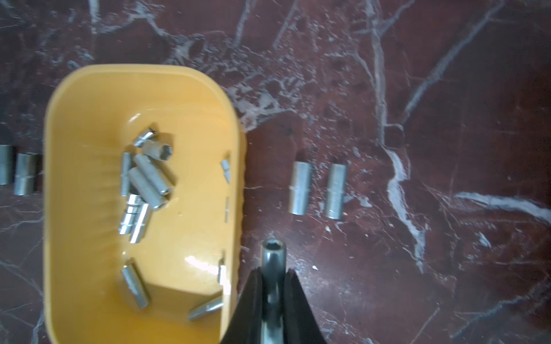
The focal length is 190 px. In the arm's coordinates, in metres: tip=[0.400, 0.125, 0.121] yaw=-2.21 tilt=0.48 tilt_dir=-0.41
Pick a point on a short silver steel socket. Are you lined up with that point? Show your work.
Short silver steel socket: at (299, 188)
Spot straight below the gripper: (272, 279)
Offset right in the picture ≈ 0.014 m
Offset up in the picture ≈ 0.034 m
Picture right, in the arm's axes = (cos(yaw), sin(yaw)) = (cos(-2.21), sin(-2.21)) = (-0.597, -0.803)
Picture up, in the arm's axes = (-sin(yaw), cos(yaw)) = (0.803, -0.597)
Move = offset right × picture right + offset up × picture up = 0.014 × (-0.597, -0.803) + 0.034 × (0.803, -0.597) = (0.019, -0.032) m
Goal = tip + move = (0.400, 0.125) + (0.019, -0.032) = (0.419, 0.093) m
Length of the move = √(0.019² + (-0.032)²) = 0.037 m
Lined up (within 0.02 m)? 0.037 ≥ 0.02, so no
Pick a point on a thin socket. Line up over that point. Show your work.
Thin socket: at (148, 192)
Spot straight below the gripper: (272, 279)
Offset right in the picture ≈ -0.142 m
Offset up in the picture ≈ 0.028 m
Picture right, in the arm's axes = (cos(yaw), sin(yaw)) = (cos(-2.21), sin(-2.21)) = (-0.597, -0.803)
Picture up, in the arm's axes = (-sin(yaw), cos(yaw)) = (0.803, -0.597)
Move = offset right × picture right + offset up × picture up = -0.142 × (-0.597, -0.803) + 0.028 × (0.803, -0.597) = (0.107, 0.097) m
Goal = tip + move = (0.400, 0.125) + (0.107, 0.097) = (0.507, 0.222) m
Length of the move = √(0.107² + 0.097²) = 0.144 m
Lined up to begin with (within 0.02 m)? 0.144 ≥ 0.02, so no
